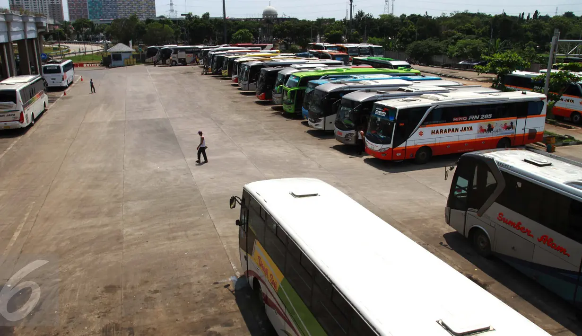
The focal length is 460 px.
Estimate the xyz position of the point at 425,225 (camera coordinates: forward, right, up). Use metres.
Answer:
(11.99, 3.48, -1.47)

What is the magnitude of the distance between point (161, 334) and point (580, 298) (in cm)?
699

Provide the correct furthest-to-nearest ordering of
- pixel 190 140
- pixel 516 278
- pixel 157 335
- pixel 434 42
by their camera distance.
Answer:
1. pixel 434 42
2. pixel 190 140
3. pixel 516 278
4. pixel 157 335

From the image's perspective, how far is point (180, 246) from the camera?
35.3ft

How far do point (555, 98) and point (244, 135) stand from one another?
15.8 m

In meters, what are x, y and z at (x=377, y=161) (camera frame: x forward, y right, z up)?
(18.34, 3.44, 0.27)

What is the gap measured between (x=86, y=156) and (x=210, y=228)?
31.3ft

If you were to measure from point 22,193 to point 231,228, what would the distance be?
7.61 meters

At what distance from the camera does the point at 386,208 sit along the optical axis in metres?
13.1

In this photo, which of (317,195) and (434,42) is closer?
(317,195)

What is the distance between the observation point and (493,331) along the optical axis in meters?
4.43

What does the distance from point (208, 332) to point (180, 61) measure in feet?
192

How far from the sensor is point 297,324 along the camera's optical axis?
6.30 m

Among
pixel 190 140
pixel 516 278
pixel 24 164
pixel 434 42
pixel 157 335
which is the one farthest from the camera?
pixel 434 42

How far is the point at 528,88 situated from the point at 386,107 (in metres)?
16.4

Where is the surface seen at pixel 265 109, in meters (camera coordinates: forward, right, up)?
(29.83, -1.61, 3.78)

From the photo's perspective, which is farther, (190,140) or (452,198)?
(190,140)

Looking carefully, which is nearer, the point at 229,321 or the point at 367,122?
the point at 229,321

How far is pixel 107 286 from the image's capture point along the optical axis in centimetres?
908

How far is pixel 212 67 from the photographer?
49562mm

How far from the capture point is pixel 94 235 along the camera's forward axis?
11.5 meters

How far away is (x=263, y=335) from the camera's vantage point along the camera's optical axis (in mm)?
7562

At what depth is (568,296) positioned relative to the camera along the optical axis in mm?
8039
